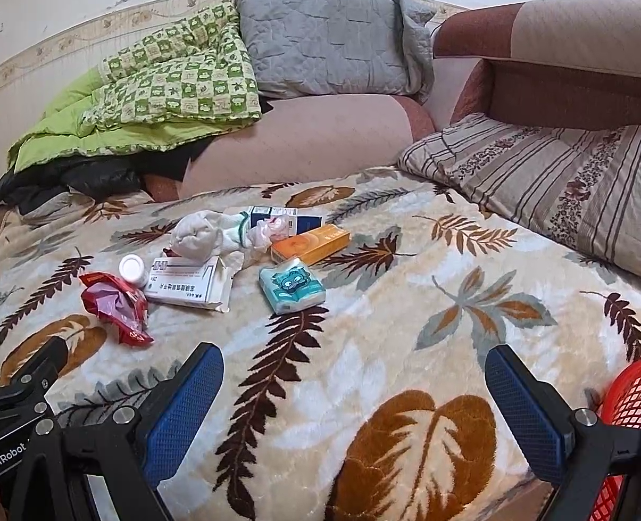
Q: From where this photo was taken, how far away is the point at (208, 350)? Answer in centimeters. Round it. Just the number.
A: 11
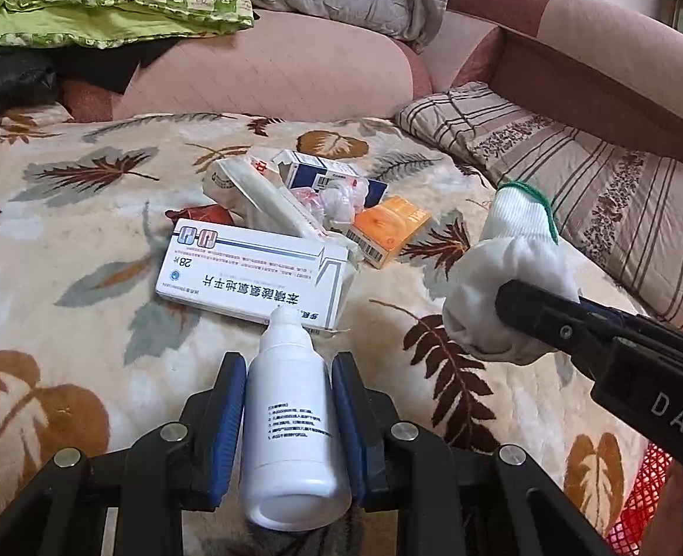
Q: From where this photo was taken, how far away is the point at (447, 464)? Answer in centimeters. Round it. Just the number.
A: 7
